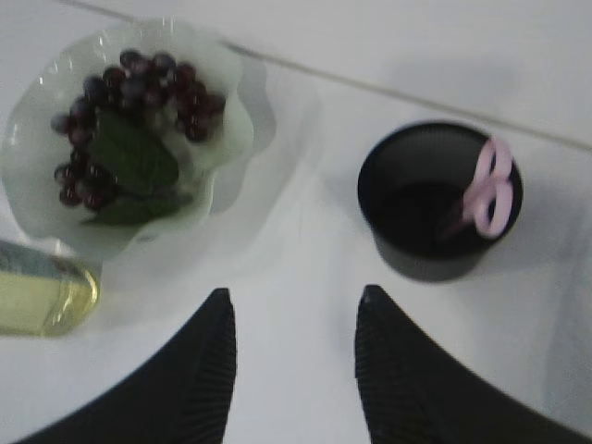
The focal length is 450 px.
Check whether the pink scissors sits less than 0.07m away from the jaw tips. Answer in JSON. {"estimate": false}
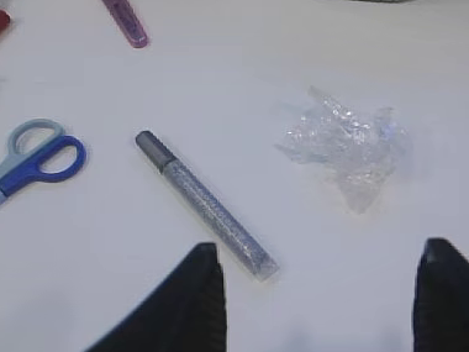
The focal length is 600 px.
Check whether the silver pen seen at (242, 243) sits less than 0.5m away from the jaw tips. Answer in JSON. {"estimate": true}
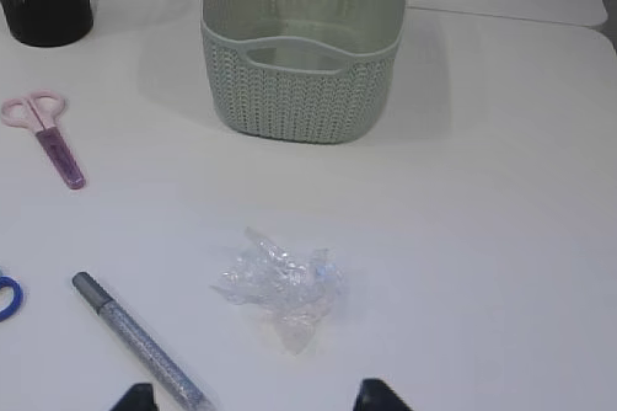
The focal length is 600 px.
Check whether the silver pen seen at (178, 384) sits less than 0.39m away from the jaw tips. Answer in JSON. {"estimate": true}
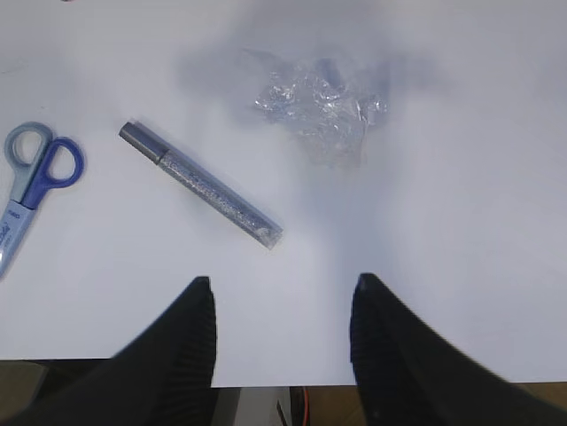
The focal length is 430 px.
Check whether the silver pen sits less than 0.4m away from the jaw tips. Answer in JSON. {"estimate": true}
